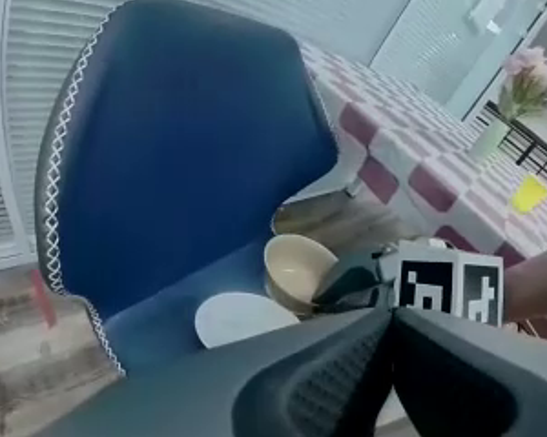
[request] Can you tell how far the surface at (x=208, y=263) is from the camera? Report lengths in mm. Answer in JSON.
[reply] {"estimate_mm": 542}
[request] Depth to the surface at (x=418, y=137), please. Report lengths in mm. Answer in JSON.
[reply] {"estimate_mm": 485}
[request] Distance of the surface at (x=493, y=79) relative to the surface at (x=418, y=137)? Report lengths in mm. Answer in JSON.
[reply] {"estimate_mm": 2610}
[request] For this image, determine the depth of the surface at (x=165, y=88). Report lengths in mm. Answer in JSON.
[reply] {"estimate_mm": 278}
[request] What's nearer the camera in this picture, the surface at (x=161, y=295) or the surface at (x=498, y=295)? Answer in JSON.
[reply] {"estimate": "surface at (x=498, y=295)"}
